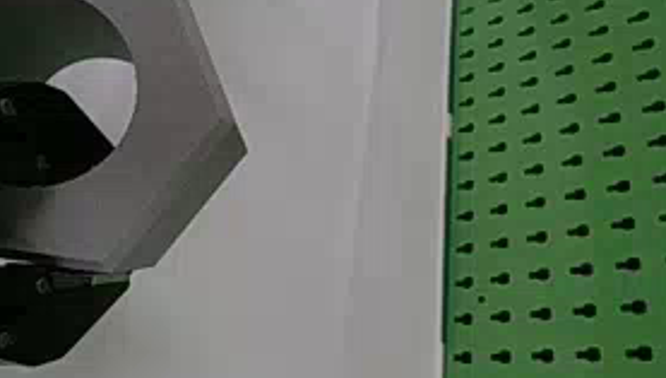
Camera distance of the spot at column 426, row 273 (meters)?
0.670 meters

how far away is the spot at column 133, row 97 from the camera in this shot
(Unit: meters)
0.376 meters

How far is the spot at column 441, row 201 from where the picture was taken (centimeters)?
74.9 centimeters

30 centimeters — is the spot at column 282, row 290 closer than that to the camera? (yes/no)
No

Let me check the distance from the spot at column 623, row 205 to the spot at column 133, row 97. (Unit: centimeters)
54.1 centimeters

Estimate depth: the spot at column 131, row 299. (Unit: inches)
13.3 inches

